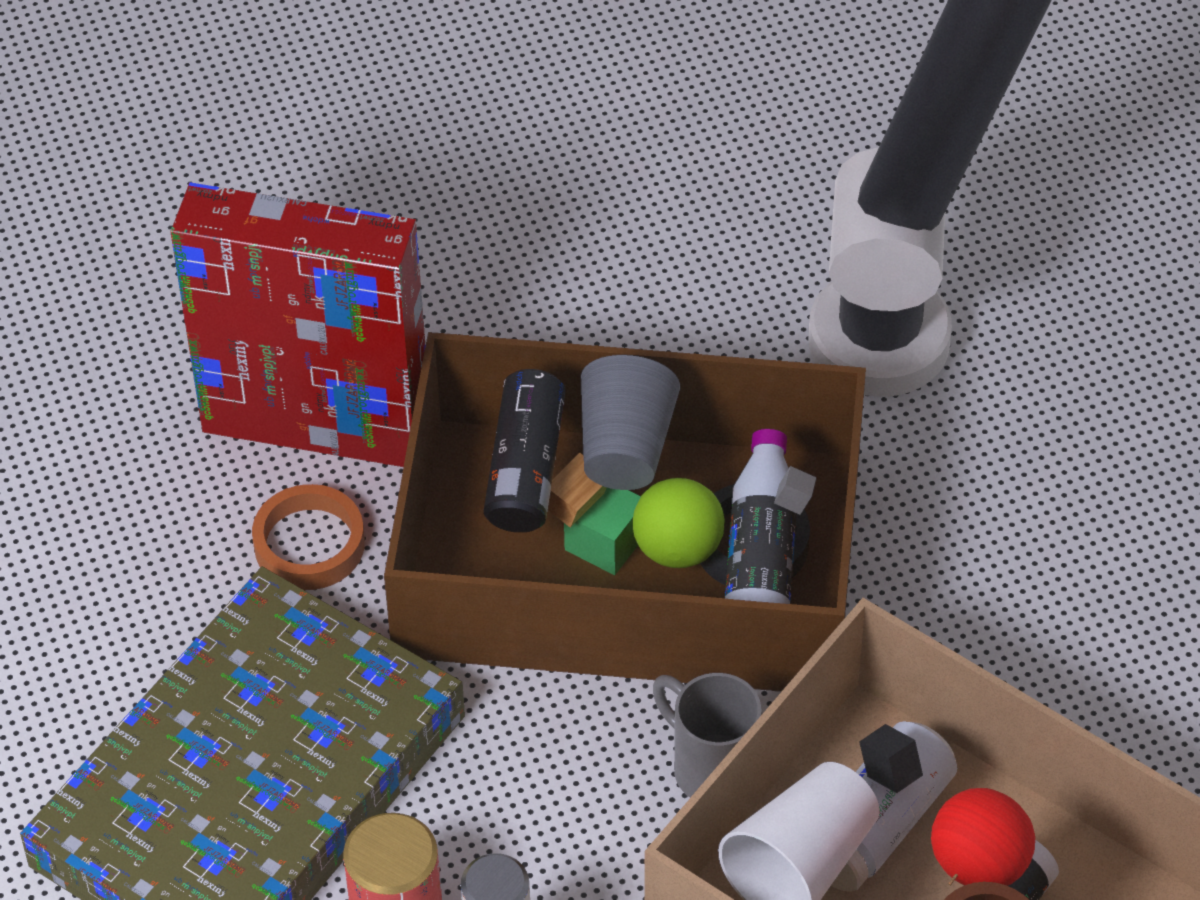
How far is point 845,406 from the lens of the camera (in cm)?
315.7

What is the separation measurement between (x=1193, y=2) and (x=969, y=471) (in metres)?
0.62

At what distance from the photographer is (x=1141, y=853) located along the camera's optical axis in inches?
116.45

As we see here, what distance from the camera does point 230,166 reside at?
3.43 m

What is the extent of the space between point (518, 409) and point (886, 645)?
37.0 centimetres

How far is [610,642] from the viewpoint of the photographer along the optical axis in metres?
3.04

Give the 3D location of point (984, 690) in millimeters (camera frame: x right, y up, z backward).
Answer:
(311, -195, -2942)

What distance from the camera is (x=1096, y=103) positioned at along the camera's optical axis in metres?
3.47

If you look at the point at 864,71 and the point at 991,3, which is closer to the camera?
the point at 991,3

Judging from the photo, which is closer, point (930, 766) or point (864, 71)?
point (930, 766)

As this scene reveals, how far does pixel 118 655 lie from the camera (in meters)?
3.10

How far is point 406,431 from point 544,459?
168 millimetres

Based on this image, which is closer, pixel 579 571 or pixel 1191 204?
pixel 579 571

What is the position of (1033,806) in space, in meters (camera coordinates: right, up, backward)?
(0.357, -0.293, -2.991)

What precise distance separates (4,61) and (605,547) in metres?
0.84

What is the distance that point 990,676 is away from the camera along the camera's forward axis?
292.9cm

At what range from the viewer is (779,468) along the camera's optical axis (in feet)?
10.16
